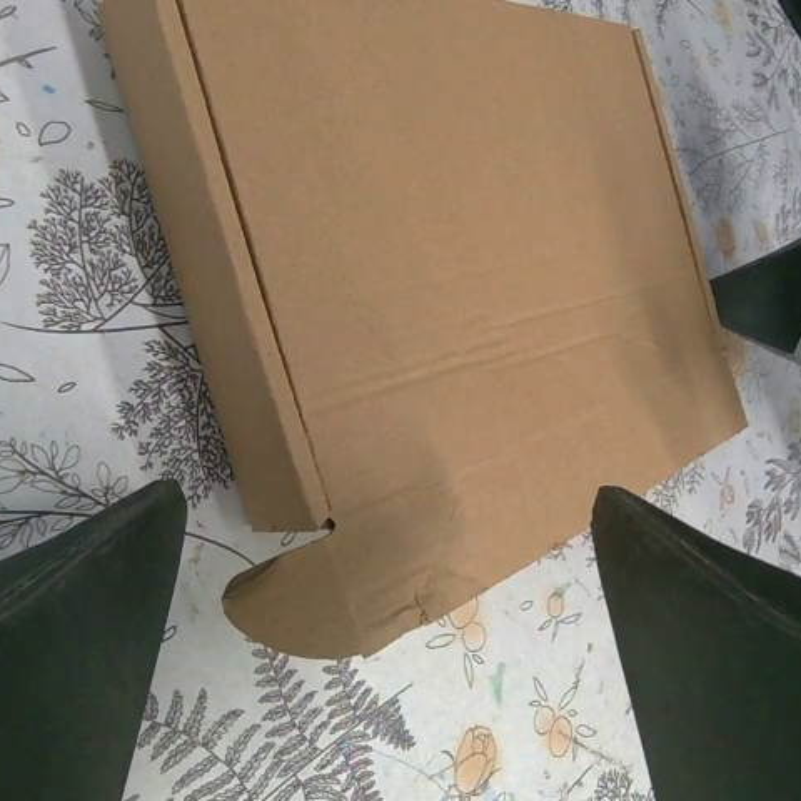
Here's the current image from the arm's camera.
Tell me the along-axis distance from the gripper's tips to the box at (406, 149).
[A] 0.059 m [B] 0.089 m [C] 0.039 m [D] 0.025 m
[B] 0.089 m
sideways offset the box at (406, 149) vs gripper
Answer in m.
right: 0.003 m
